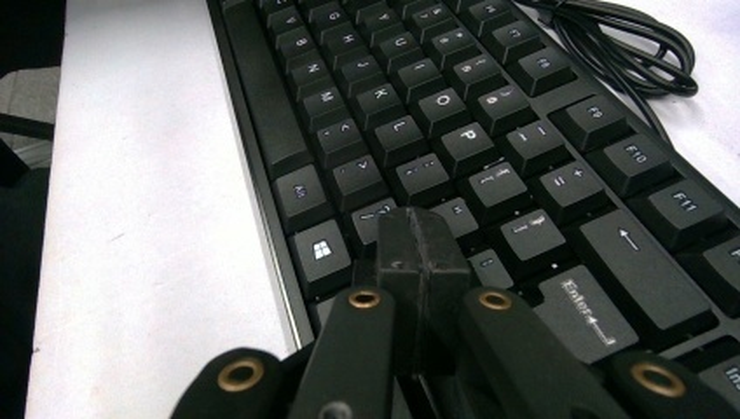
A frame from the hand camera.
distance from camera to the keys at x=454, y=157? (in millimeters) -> 124
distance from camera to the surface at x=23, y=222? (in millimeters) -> 246
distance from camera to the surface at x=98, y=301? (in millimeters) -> 138
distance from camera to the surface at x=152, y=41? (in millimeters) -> 217
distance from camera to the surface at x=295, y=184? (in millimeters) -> 131
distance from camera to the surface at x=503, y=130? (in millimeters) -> 130
